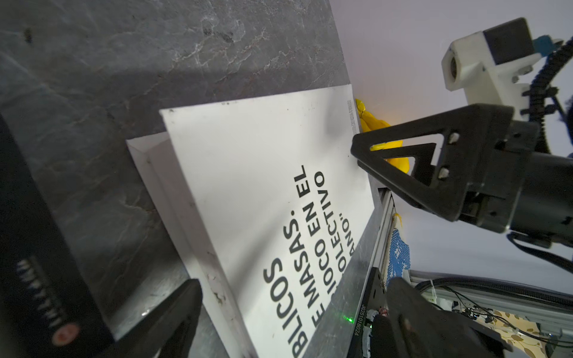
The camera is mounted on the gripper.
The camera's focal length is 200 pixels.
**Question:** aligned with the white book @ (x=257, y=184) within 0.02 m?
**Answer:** No

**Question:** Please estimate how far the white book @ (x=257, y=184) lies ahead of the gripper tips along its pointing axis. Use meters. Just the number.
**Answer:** 0.038

